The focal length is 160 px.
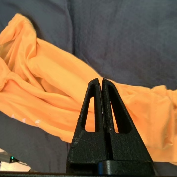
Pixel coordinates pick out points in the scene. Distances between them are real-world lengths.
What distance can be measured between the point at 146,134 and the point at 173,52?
122 mm

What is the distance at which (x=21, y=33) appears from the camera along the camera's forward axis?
16.07 inches

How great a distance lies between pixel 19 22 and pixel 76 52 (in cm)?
21.0

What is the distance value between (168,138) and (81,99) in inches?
5.09

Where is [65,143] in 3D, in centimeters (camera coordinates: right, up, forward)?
(-4.4, -10.3, 29.4)

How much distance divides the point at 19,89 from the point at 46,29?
0.513 feet

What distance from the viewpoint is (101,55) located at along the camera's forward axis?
0.28 metres

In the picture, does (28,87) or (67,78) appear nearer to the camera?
(67,78)

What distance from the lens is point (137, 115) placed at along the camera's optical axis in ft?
0.59

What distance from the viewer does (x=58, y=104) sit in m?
0.29

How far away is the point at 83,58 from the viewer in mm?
296

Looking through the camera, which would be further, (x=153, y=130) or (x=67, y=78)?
(x=67, y=78)

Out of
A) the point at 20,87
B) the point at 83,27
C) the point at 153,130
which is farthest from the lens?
the point at 20,87

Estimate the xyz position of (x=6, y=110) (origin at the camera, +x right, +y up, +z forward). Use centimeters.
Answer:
(-20.3, -5.4, 38.8)

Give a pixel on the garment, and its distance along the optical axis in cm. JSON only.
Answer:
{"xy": [51, 81], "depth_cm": 29.7}

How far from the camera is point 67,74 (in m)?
0.28

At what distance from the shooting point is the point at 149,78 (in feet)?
0.75

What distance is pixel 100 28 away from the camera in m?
0.28
